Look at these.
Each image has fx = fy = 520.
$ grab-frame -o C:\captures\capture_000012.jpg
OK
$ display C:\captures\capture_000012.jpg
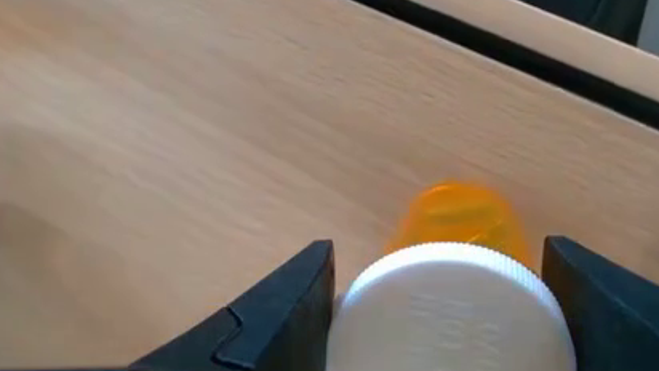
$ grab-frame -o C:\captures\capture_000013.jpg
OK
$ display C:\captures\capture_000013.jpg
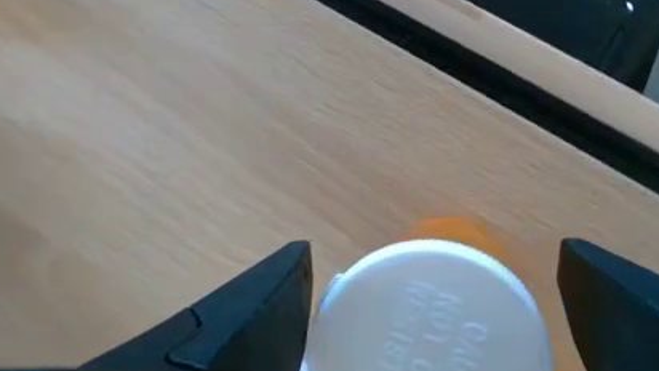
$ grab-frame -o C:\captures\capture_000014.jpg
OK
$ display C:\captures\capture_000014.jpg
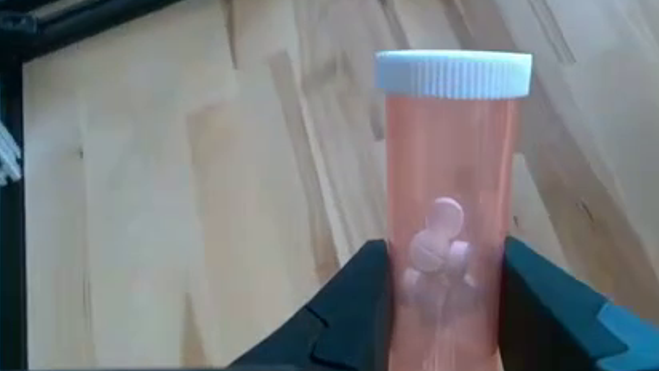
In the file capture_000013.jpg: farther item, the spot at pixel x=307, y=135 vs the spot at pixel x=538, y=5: spot at pixel x=538, y=5
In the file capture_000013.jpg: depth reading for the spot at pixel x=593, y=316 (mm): 86
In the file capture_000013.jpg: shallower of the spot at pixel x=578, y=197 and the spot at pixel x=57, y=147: spot at pixel x=578, y=197
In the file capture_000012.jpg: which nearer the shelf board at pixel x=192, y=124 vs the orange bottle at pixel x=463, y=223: orange bottle
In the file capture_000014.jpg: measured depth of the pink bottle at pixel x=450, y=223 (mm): 88
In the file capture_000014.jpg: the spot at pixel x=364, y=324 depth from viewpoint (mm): 69
